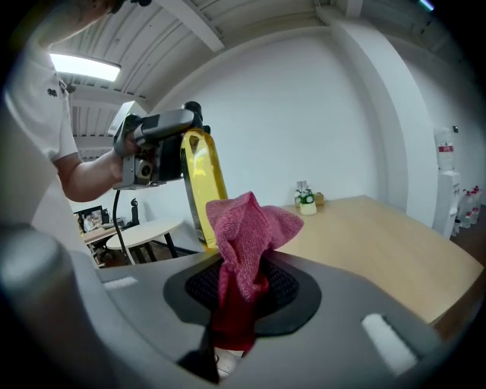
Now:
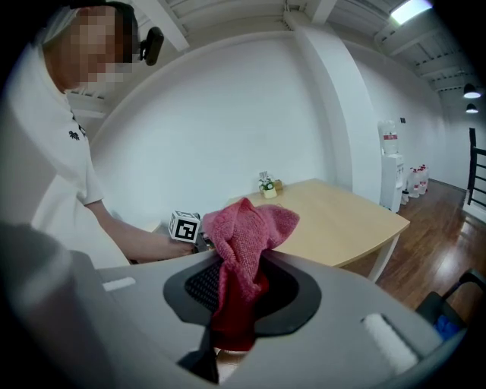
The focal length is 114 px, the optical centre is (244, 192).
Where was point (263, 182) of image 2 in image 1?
[300, 193]
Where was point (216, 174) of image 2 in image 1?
[246, 179]
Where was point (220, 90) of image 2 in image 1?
[256, 89]
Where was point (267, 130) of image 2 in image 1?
[309, 132]
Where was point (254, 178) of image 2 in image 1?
[290, 187]
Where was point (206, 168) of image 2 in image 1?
[236, 171]
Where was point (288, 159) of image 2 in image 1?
[333, 168]
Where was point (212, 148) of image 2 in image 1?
[244, 150]
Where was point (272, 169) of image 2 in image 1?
[313, 180]
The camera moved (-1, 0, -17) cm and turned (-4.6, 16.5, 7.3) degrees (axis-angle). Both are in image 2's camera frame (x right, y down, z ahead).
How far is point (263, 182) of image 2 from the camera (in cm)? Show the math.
Same point in image 1: (300, 193)
Lens distortion: small
Without the rotation = (300, 193) rotated by (4.6, -16.5, -7.3) degrees = (263, 180)
Shift in y = 180 − 182 = -2 px, too small to triangulate
Depth by eye ≈ 93.2 cm
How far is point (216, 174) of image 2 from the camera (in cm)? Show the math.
Same point in image 1: (246, 179)
Lens distortion: small
Without the rotation = (246, 179) rotated by (4.6, -16.5, -7.3) degrees = (210, 171)
Shift in x = 210 − 216 = -6 px, too small to triangulate
Depth by eye ≈ 122.2 cm
